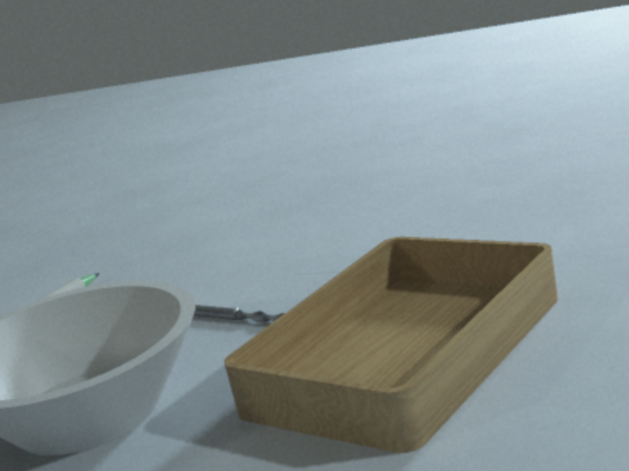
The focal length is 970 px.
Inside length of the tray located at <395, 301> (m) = 0.100 m
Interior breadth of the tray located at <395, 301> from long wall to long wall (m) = 0.064 m
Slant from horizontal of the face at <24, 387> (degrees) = 55°
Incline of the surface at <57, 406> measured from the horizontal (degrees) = 58°
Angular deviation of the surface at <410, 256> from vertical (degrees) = 0°
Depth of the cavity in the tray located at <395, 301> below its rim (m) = 0.017 m
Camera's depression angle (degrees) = 19°
